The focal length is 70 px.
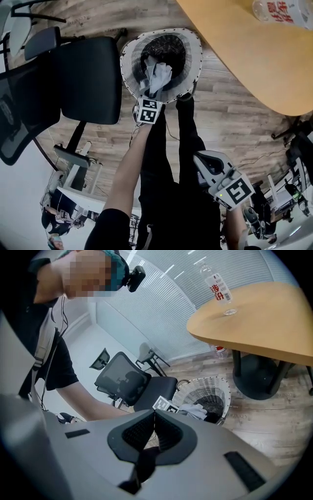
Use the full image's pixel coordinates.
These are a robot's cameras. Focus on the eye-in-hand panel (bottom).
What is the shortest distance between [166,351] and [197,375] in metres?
0.903

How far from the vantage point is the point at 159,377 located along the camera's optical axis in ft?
2.760

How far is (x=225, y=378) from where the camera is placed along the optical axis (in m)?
0.687

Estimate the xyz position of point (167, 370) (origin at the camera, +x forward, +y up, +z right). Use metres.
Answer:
(1.696, 0.087, 0.262)

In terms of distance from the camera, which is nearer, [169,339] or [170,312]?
[170,312]

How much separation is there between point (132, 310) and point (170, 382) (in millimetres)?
1441

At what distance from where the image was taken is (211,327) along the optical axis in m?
0.215

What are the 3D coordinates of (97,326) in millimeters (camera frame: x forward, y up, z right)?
(1924, 1691, -2031)

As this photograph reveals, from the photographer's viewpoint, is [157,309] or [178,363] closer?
[157,309]

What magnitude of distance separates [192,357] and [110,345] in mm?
2473

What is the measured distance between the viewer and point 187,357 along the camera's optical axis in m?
1.440

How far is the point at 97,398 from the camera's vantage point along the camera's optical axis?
6.281 ft

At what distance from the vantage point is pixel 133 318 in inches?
48.82

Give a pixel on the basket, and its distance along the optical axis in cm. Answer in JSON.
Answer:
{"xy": [220, 384], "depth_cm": 42.8}

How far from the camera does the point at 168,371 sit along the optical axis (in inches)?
65.08

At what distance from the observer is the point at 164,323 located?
1.090m

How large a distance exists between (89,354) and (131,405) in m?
2.262

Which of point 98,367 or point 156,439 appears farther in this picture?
point 98,367

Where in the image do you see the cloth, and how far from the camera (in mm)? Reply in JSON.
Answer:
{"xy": [192, 410], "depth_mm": 336}
